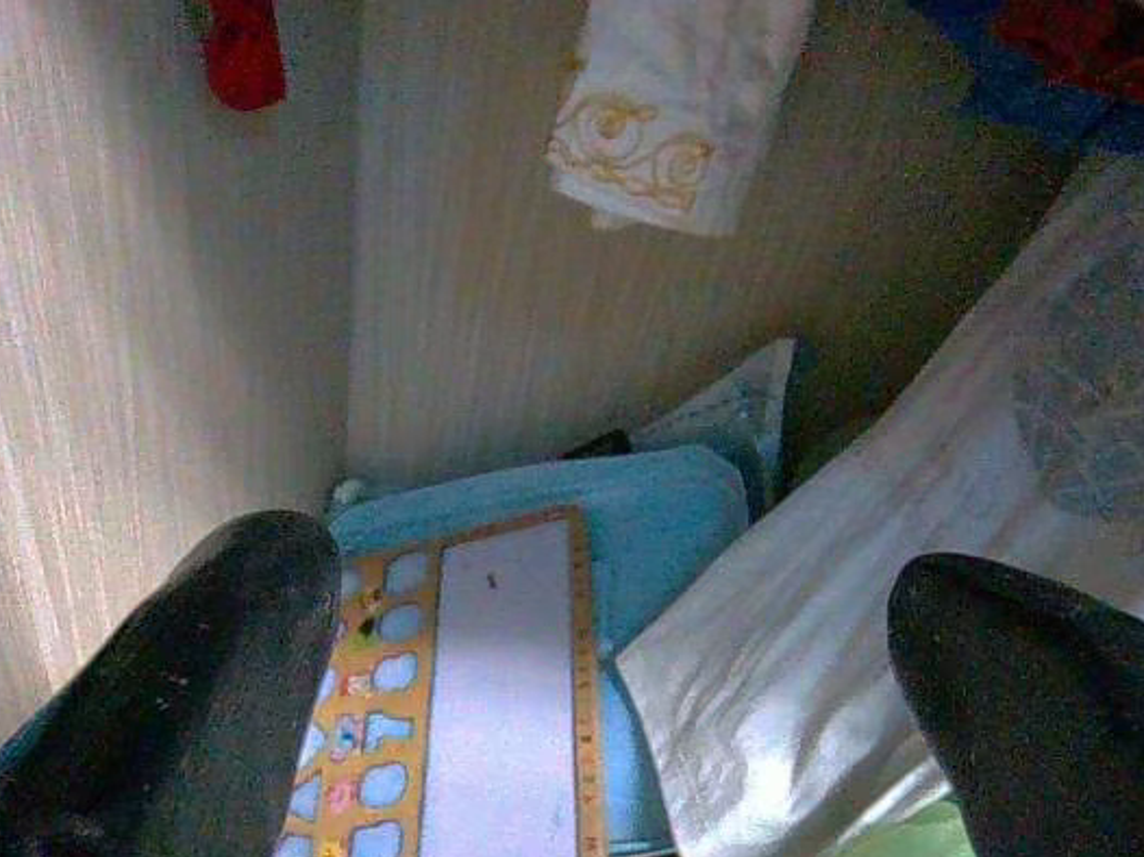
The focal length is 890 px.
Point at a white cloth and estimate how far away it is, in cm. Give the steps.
Location: (660, 135)
Opposite edges: (578, 75), (767, 131)
Size in pixels = sqrt((767 - 578)^2 + (131 - 75)^2) = 197 px
Physical size: about 7.3 cm
Distance = focal length * physical size / size in pixels = 890 * 7.3 / 197 = 33.0 cm
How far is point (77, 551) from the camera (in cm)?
31.5
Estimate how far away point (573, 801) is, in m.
0.450
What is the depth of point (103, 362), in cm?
30.3
